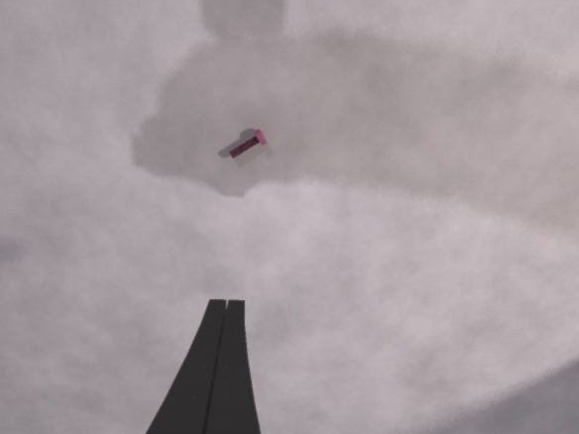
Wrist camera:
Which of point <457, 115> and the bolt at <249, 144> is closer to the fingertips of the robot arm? The bolt at <249, 144>.
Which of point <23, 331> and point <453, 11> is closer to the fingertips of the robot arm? Point <453, 11>.
